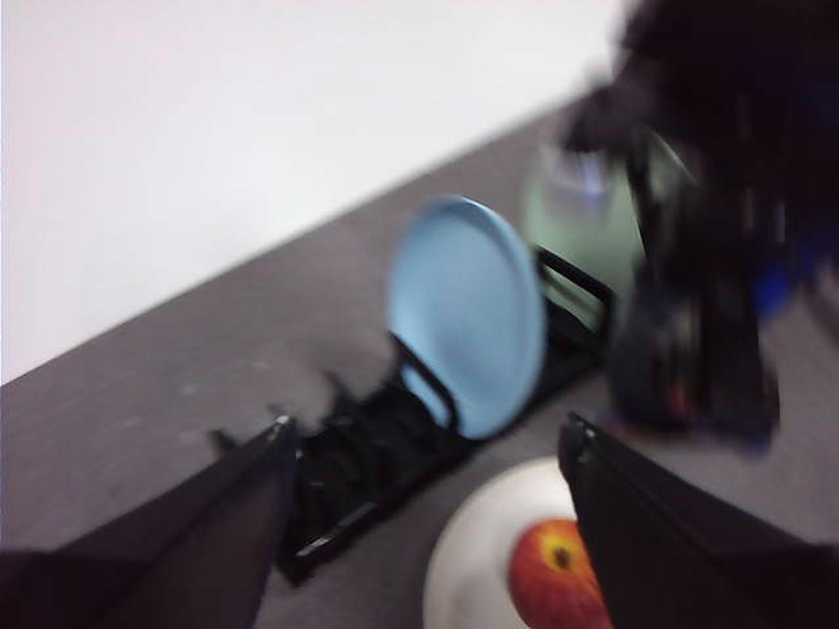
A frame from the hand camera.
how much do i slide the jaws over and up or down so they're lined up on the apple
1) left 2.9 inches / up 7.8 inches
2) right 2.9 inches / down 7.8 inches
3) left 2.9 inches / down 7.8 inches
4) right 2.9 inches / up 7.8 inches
2
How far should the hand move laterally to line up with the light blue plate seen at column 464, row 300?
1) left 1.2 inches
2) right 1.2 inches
2
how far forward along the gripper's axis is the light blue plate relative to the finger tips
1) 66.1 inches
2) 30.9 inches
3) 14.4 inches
3
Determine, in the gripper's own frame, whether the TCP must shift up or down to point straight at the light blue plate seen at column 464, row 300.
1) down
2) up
1
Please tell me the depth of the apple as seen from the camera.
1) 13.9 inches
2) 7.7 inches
1
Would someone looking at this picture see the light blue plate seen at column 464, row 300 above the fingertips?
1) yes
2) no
1
